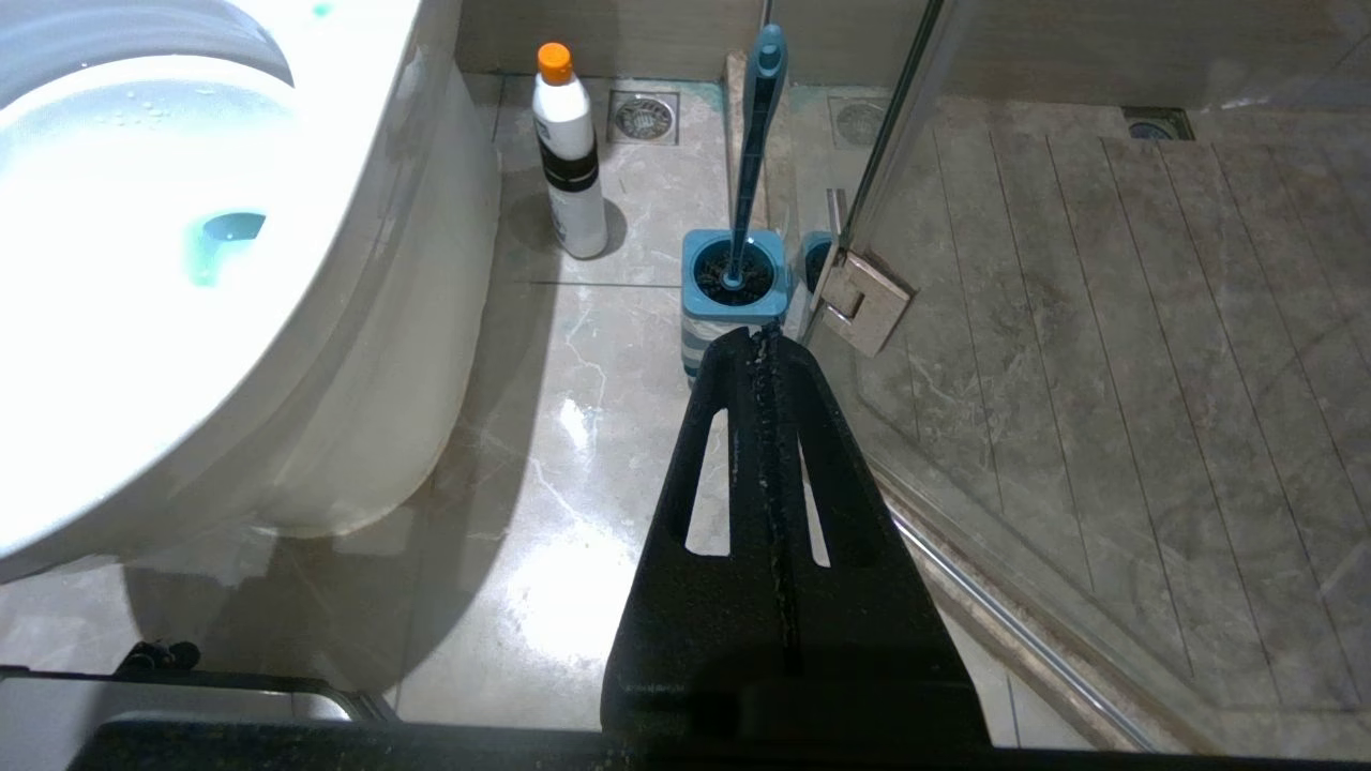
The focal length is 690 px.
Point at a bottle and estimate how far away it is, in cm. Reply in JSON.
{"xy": [563, 126], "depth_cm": 66.0}
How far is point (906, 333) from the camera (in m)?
0.483
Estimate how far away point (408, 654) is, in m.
0.644
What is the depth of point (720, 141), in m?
0.937
